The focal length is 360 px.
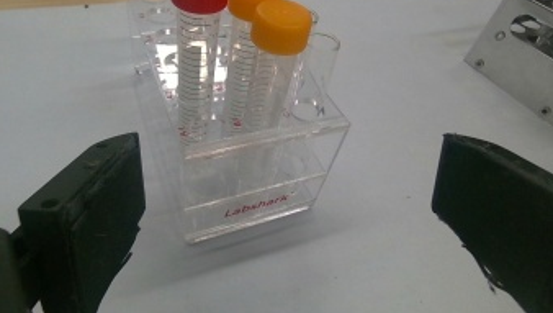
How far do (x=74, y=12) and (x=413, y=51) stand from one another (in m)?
0.329

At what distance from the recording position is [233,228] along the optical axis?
0.196 meters

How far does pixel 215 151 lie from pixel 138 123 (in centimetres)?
12.2

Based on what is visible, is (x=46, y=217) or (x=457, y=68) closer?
(x=46, y=217)

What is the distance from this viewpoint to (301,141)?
0.533 feet

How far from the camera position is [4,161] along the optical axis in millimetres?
200

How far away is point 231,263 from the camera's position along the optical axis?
0.614 feet

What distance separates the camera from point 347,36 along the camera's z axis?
36.0 centimetres

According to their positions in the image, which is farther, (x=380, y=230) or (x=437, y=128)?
(x=437, y=128)

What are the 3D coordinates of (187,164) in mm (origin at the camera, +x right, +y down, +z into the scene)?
(-35, 3, 139)

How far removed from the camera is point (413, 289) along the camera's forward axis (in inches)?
7.74

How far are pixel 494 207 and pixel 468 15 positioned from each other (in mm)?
441

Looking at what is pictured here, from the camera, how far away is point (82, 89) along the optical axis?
25.0 cm

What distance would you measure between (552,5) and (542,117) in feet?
0.299

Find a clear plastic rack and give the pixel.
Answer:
(257, 171)

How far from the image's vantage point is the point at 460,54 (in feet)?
1.224

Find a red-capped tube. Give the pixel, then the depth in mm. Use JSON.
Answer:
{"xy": [198, 40], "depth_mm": 134}

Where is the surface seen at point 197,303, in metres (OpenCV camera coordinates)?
(-0.038, 0.071, 0.170)
